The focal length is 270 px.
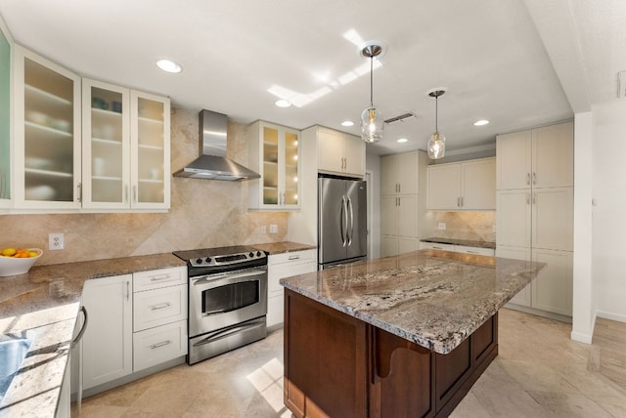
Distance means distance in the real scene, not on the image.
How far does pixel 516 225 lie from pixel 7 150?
4942 mm

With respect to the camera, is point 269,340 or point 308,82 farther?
point 269,340

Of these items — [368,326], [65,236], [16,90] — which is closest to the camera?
[368,326]

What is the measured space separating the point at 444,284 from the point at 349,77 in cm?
166

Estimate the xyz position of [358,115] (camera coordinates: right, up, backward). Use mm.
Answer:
(506, 1038, -3002)

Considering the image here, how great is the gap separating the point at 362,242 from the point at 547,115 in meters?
2.56

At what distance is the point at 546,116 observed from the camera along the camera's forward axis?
9.96 ft

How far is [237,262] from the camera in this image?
8.64 ft

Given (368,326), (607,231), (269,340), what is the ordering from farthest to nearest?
(607,231), (269,340), (368,326)

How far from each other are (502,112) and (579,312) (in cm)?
222

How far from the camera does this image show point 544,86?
230 centimetres

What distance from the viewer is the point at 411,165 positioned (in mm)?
4586

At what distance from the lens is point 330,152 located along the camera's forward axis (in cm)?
347

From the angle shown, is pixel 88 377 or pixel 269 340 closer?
pixel 88 377

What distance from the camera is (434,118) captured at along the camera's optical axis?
3100 millimetres

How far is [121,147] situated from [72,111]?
386mm

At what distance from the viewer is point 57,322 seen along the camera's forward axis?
3.79 feet

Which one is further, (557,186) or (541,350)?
(557,186)

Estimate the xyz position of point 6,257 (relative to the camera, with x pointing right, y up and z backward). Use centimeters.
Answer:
(-202, -32, -178)

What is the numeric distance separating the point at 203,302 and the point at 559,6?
307cm

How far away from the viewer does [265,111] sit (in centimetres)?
293

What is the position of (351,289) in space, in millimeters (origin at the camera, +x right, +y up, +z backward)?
(211, -440, -1473)

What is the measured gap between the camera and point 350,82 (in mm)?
2221
